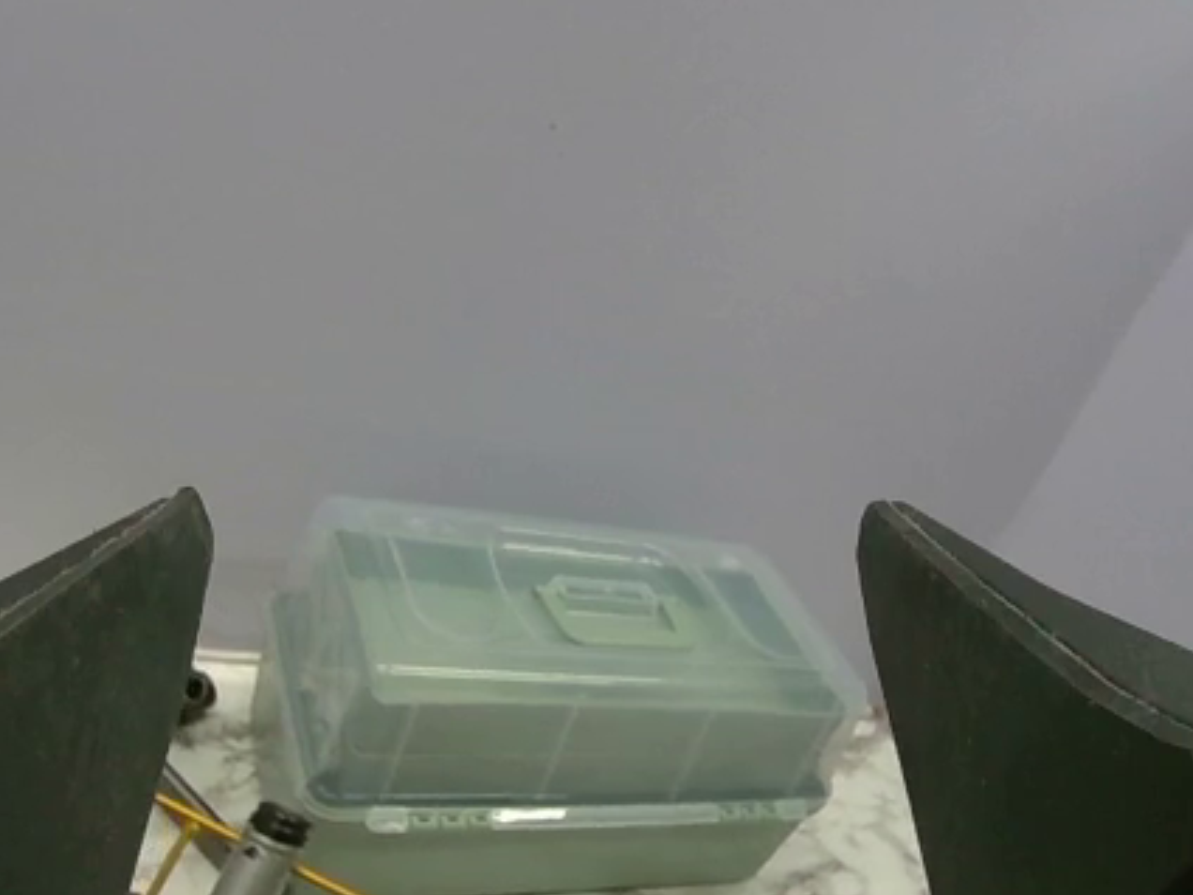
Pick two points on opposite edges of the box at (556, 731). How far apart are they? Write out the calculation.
Real span ≈ 26.5 cm
Edges: (538, 891), (580, 528)
Span in pixels = sqrt((580 - 538)^2 + (891 - 528)^2) = 365 px
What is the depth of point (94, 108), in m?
0.684
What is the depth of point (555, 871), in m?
0.794
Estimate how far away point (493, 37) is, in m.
0.742
